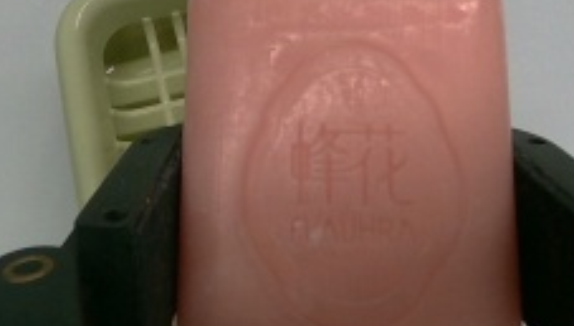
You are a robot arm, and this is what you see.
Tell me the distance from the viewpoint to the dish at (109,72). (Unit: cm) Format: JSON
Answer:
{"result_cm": 16.0}
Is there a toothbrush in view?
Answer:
No, there isn't.
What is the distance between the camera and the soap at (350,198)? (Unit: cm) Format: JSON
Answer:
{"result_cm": 7.9}
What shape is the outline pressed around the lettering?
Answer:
Roughly oval
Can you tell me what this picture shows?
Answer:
A pink bar with embossed lettering is between two black gripper jaws, with a pale green slotted plastic holder behind it on a light surface.
